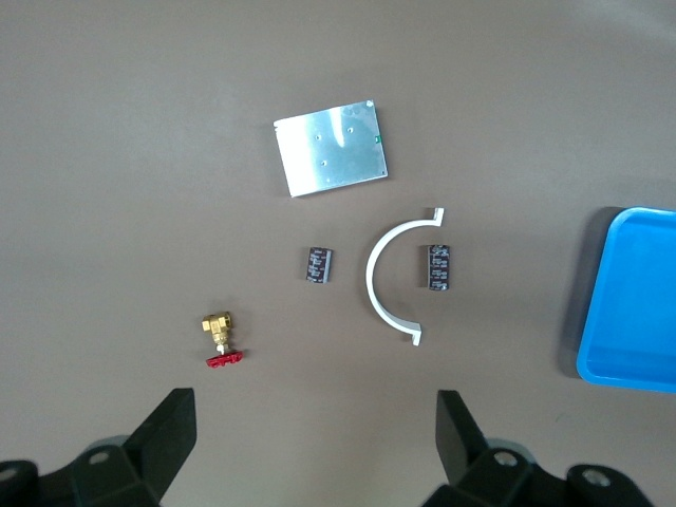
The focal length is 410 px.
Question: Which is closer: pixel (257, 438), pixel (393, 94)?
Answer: pixel (393, 94)

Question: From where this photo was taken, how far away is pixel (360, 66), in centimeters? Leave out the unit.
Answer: 54.5

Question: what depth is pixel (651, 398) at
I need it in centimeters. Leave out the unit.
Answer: 63.8

